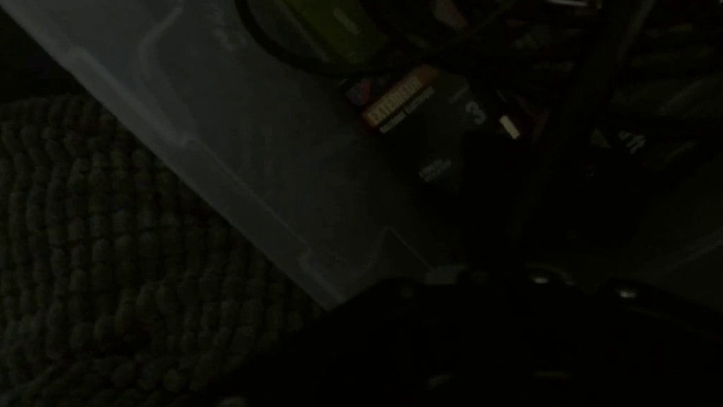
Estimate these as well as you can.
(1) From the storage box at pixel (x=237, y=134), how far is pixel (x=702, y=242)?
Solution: Around 23.0 cm, point to point.
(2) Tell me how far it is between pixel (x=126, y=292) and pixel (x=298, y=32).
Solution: I get 15.9 cm.
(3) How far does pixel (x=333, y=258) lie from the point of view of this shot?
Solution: Roughly 22.9 cm.
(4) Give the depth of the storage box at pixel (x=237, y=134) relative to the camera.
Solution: Somewhere near 21.5 cm.
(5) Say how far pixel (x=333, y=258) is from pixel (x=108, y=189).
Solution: Roughly 11.7 cm.
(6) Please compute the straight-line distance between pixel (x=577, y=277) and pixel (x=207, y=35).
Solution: roughly 23.0 cm
